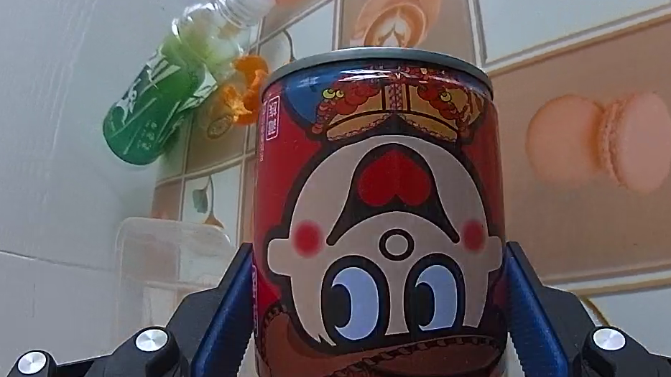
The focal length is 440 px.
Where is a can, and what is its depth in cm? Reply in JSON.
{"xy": [378, 217], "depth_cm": 8.6}
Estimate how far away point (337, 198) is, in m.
0.087
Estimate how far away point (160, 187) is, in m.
0.377
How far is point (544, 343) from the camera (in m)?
0.077
